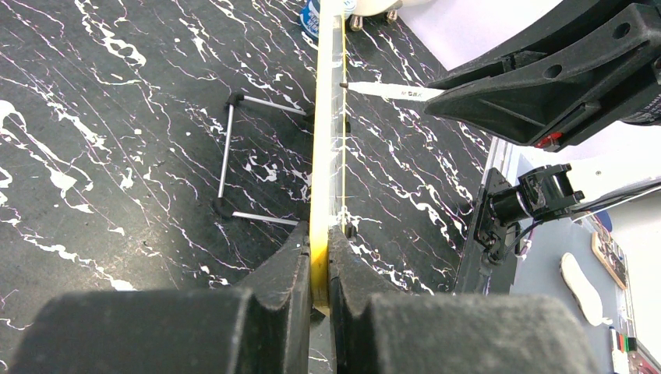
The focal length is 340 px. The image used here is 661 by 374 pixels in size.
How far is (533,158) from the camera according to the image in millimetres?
827

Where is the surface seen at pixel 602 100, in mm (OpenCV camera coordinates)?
(167, -54, 199)

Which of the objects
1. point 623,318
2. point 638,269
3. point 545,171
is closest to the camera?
point 545,171

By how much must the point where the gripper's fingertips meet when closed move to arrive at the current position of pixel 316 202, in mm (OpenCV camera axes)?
(-1, -13, -24)

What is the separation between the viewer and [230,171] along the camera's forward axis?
1.227ft

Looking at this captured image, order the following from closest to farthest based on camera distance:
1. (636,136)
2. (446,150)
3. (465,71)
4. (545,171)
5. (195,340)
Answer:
1. (195,340)
2. (465,71)
3. (545,171)
4. (446,150)
5. (636,136)

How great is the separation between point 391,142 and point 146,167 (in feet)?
1.192

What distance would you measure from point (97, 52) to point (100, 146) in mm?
107

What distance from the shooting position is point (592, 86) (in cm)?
19.0

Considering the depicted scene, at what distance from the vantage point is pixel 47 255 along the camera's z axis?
0.861 ft

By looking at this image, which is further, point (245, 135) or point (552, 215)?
point (552, 215)

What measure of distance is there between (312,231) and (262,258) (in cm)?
25.1

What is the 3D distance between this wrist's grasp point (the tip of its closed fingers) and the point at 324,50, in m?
0.080

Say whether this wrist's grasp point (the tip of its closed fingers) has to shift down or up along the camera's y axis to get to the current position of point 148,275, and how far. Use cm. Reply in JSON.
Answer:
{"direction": "down", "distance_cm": 5.7}

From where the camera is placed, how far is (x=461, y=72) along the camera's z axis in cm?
23.4

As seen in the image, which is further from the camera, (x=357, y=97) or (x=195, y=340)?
(x=357, y=97)

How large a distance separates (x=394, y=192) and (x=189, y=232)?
30.1 centimetres

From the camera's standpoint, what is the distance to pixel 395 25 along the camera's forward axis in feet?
2.272

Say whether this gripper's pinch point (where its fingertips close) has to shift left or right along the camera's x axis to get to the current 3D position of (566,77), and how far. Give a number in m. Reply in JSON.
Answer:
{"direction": "right", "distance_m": 0.140}

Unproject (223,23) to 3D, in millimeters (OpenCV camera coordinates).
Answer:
(-135, -222, 445)

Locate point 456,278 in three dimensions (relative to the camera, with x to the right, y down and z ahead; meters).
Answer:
(0.203, 0.136, 0.516)

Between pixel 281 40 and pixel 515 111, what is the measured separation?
0.370 meters

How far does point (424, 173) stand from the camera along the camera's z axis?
22.35 inches

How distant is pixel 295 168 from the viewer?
423mm

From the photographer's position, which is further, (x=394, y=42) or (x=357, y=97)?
(x=394, y=42)

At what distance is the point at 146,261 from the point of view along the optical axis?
298 mm

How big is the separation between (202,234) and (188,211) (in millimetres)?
26
